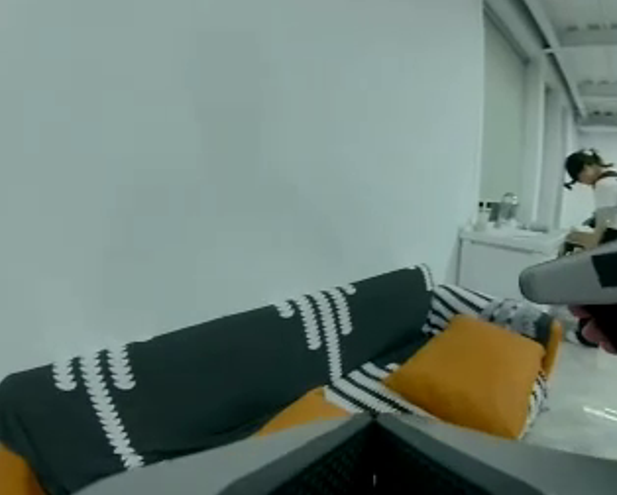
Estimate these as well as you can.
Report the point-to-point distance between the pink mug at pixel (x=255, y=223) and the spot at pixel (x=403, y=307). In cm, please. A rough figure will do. Not in frame
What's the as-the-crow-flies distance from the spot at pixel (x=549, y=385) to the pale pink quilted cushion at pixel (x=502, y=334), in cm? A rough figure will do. Not in view
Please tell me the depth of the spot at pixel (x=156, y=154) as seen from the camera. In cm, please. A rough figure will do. 69
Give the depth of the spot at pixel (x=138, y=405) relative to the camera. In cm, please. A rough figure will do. 63
